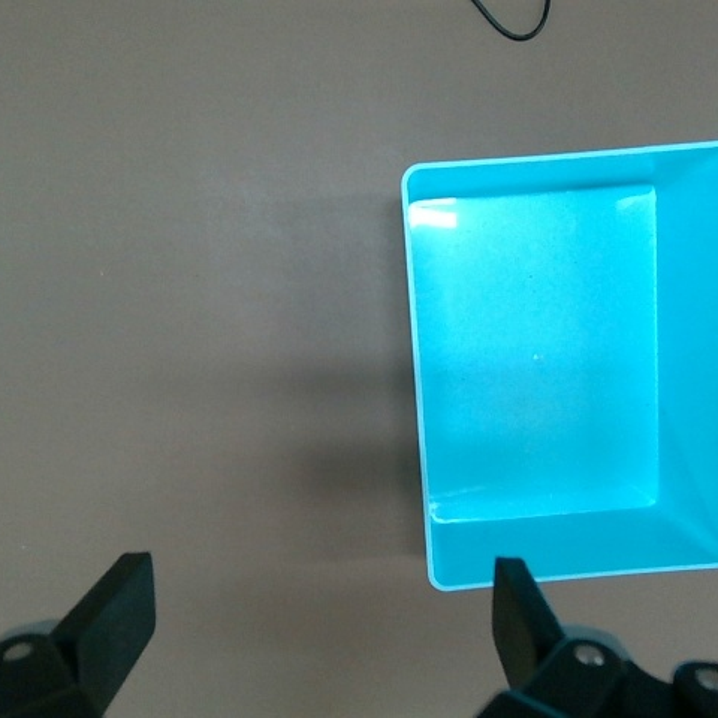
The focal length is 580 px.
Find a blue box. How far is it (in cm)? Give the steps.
Position in the image: (699, 359)
Edges: (569, 155), (599, 577)
Span in pixels = √((599 - 569)² + (577 - 155)²) = 423 px
Actual span ≈ 32.3 cm
Distance from the camera = focal length × actual span / span in pixels = 580 × 32.3 / 423 = 44.3 cm
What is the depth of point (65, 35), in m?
0.49
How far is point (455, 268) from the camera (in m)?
0.51
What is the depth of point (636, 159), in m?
0.42
